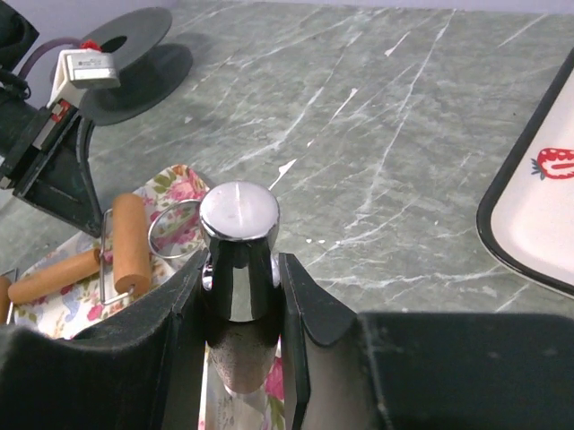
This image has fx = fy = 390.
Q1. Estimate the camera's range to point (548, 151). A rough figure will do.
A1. Looks like 303 millimetres.

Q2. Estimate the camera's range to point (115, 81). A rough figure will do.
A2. Looks like 359 millimetres.

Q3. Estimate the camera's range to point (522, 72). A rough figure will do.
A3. Looks like 368 millimetres.

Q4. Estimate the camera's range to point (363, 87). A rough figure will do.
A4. Looks like 422 millimetres.

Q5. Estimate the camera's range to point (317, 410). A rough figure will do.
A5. Looks like 62 millimetres.

